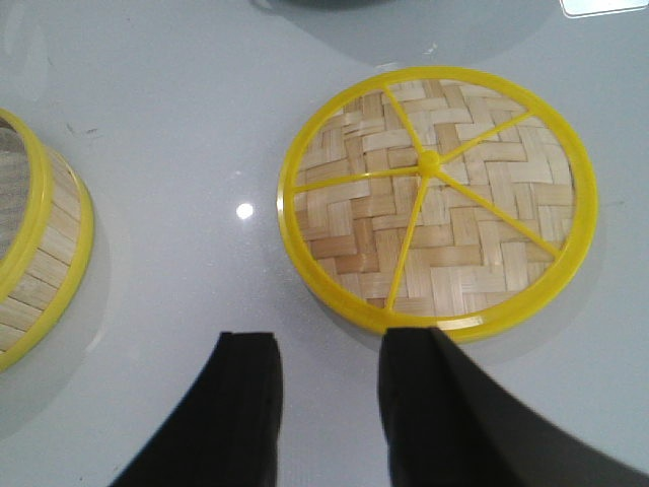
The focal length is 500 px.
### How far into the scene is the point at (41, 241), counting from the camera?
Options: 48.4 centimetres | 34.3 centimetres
34.3 centimetres

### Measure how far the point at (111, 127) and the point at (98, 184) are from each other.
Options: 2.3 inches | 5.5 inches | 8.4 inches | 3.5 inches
2.3 inches

